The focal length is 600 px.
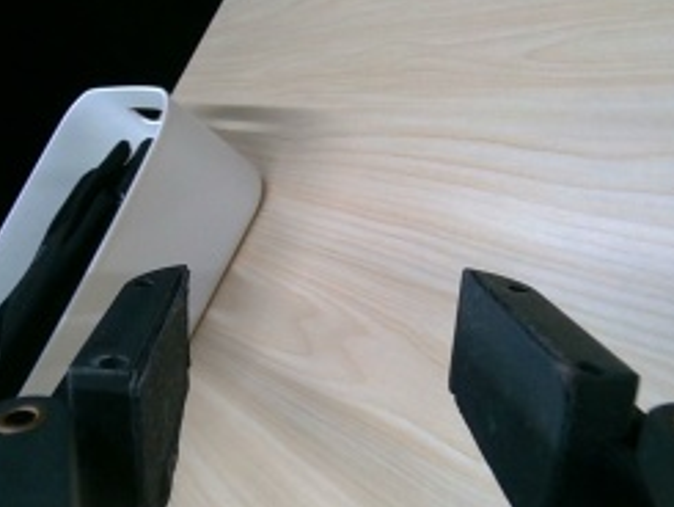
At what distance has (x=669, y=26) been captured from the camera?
0.276 meters

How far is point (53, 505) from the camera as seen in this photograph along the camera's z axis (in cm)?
5.2

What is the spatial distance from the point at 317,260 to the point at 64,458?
29.6 centimetres

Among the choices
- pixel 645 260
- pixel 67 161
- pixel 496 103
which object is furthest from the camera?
pixel 67 161

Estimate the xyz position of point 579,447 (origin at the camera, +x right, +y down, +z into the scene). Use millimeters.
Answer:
(29, 23, 75)

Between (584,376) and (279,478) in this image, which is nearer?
(584,376)

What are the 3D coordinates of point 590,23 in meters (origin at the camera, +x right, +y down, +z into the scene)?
(0.119, -0.109, 0.303)

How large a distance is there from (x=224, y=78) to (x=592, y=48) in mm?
333

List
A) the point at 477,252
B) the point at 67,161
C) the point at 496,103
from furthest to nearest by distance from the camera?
1. the point at 67,161
2. the point at 496,103
3. the point at 477,252

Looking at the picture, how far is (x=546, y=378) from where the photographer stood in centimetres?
7.8

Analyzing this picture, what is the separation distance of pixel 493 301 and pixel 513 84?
0.823 feet

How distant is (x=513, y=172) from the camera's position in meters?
0.293

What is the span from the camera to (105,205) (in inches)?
14.76

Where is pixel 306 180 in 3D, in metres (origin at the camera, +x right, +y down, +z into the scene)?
(-0.021, -0.048, 0.393)

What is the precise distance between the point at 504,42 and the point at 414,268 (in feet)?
0.437

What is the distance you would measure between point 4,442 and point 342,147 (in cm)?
33.9

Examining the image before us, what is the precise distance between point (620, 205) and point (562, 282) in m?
0.038

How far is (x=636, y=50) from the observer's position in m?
0.280

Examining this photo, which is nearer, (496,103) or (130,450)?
(130,450)

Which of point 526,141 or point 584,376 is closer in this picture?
point 584,376

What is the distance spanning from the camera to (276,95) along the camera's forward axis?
18.31 inches

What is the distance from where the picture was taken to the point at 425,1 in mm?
395

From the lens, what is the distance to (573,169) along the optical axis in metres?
0.274
